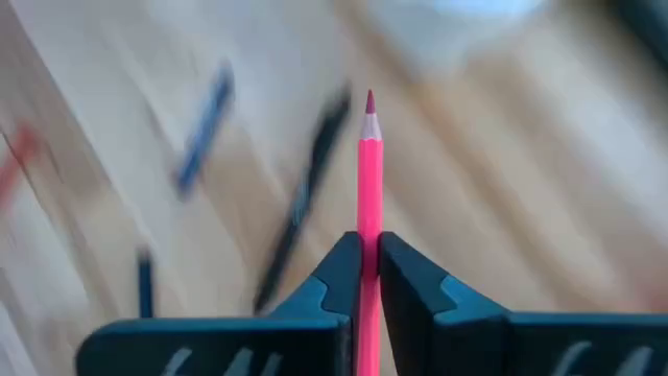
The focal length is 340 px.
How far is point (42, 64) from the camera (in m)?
0.222
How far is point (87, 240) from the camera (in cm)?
20.4
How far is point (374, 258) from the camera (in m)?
0.099
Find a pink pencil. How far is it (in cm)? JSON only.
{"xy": [370, 149], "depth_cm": 10.0}
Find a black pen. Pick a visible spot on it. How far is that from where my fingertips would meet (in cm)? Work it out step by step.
Where the fingertips would meet: at (373, 247), depth ~ 10.9 cm
Black pen: at (335, 114), depth ~ 21.6 cm
Ahead = object depth - fingertip depth = 21.6 - 10.9 = 10.7 cm
Right of the fingertips ~ -1.4 cm
Down from the fingertips ~ -6.6 cm
Total distance = sqrt(ahead**2 + right**2 + down**2) = sqrt(10.7**2 + (-1.4)**2 + (-6.6)**2) = 12.6 cm
